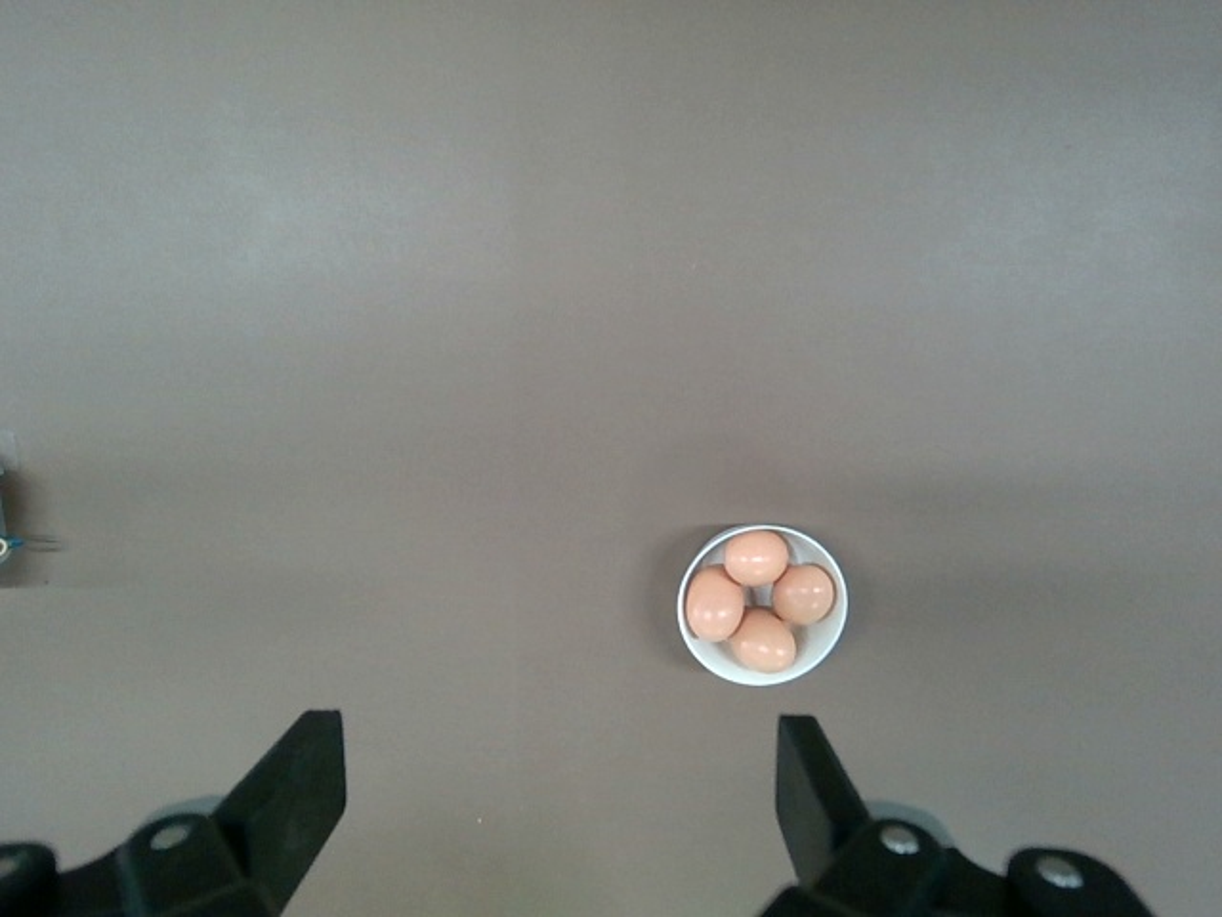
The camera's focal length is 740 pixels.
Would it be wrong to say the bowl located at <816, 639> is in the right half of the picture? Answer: no
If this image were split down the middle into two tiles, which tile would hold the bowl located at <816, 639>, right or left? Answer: right
